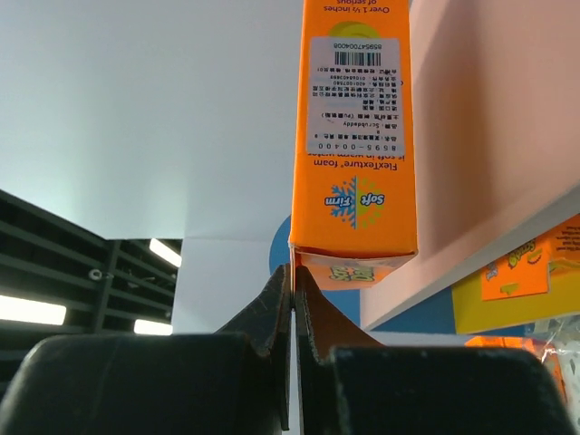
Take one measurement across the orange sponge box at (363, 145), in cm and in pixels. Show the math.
Physical size: about 4.0 cm
Edges: (296, 145), (412, 145)
Size in pixels = 412 - 296 = 116 px
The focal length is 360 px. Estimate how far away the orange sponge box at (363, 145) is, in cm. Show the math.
Distance from the camera = focal length * physical size / size in pixels = 360 * 4.0 / 116 = 12.4 cm
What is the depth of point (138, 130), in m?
0.588
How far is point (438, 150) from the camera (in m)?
0.193
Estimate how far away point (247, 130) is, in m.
0.588
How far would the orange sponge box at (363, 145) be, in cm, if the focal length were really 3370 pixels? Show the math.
Distance from the camera = focal length * physical size / size in pixels = 3370 * 4.0 / 116 = 116.2 cm
